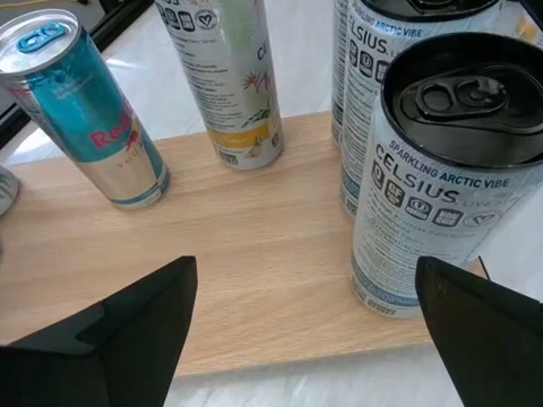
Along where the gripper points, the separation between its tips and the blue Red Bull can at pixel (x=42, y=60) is 97 mm.
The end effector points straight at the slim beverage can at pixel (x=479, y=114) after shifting 49 mm right and 45 mm up.
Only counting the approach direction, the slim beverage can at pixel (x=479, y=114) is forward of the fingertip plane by 10 mm.
